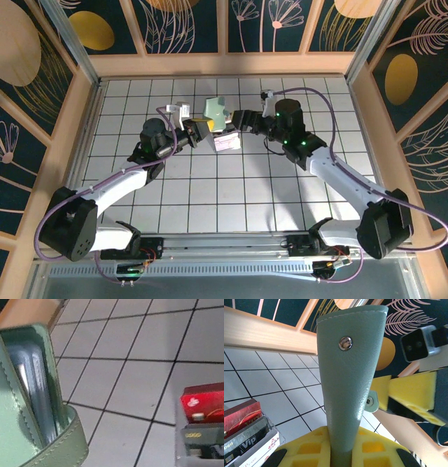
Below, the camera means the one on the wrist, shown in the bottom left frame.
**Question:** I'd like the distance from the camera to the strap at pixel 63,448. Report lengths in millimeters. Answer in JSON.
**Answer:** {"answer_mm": 129}

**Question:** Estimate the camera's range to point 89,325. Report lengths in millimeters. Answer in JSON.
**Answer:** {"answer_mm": 647}

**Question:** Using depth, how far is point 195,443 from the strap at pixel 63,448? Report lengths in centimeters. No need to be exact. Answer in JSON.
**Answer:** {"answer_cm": 21}

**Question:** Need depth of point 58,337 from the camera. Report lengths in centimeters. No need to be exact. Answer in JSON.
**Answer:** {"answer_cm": 71}

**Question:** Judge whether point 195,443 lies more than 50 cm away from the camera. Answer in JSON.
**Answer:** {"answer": false}

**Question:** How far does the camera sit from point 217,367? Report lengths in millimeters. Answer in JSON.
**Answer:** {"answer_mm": 396}

